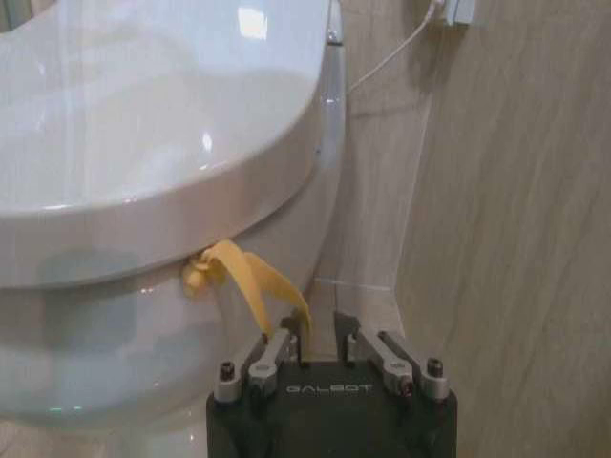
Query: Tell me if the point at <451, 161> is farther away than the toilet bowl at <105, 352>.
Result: yes
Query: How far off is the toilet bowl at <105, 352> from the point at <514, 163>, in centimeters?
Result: 47.3 centimeters
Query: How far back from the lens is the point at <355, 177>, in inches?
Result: 29.3 inches
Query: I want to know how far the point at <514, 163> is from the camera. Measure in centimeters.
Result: 40.7 centimeters
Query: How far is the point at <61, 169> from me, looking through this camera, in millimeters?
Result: 181 millimeters
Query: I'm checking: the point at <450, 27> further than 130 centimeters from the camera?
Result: no
